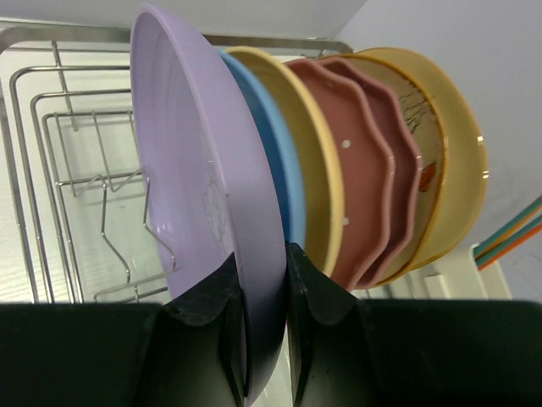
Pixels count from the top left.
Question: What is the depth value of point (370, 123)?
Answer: 8.1 inches

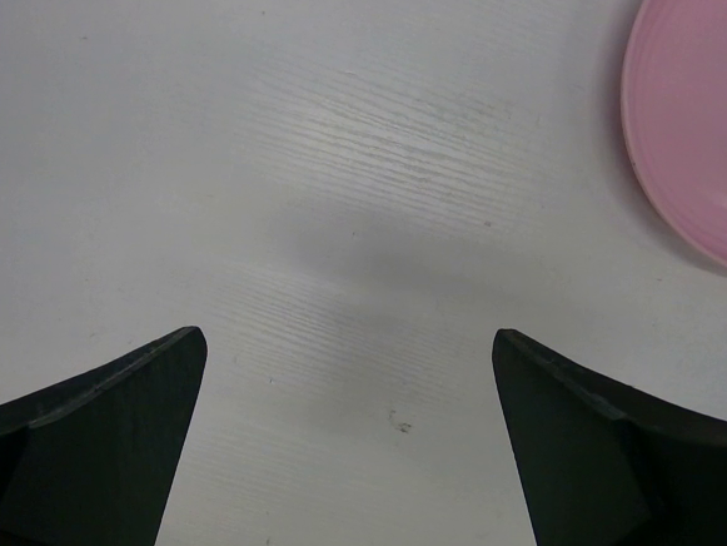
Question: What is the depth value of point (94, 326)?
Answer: 11.5 inches

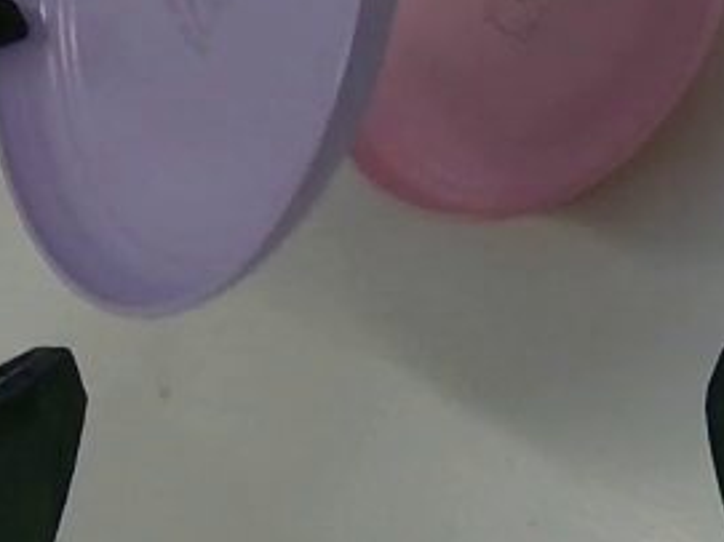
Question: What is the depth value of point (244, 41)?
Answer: 10.3 inches

